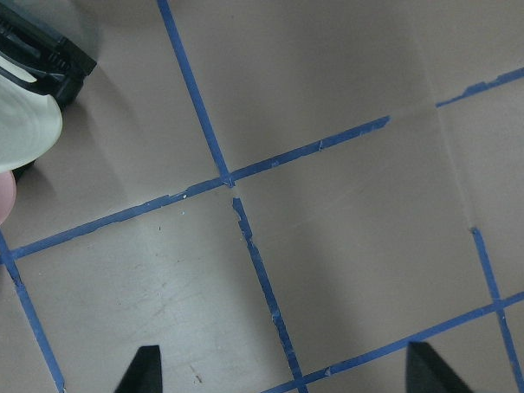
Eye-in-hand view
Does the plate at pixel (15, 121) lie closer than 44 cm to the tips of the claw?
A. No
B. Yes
B
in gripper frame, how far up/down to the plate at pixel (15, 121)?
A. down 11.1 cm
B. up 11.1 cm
B
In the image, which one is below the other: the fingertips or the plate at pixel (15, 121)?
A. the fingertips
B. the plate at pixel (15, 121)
A
